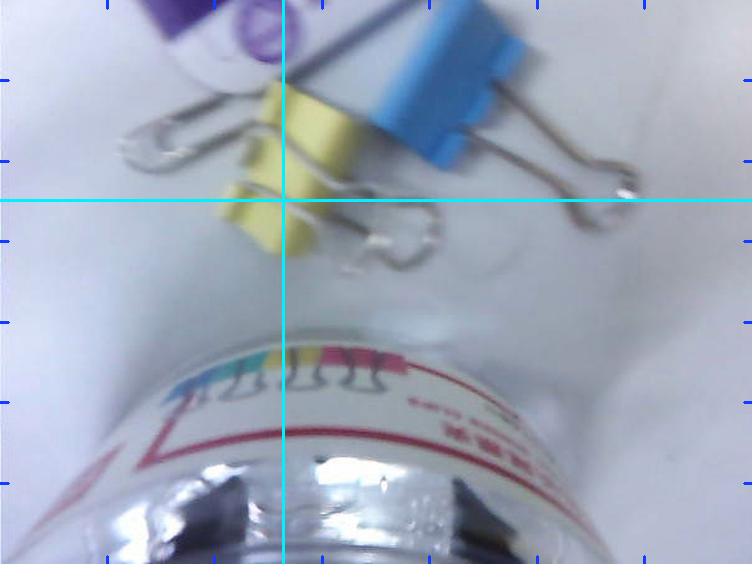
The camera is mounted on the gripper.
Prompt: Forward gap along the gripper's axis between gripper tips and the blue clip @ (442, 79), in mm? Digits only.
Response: 35

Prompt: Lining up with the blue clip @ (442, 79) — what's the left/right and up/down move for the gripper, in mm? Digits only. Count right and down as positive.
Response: 14, -58

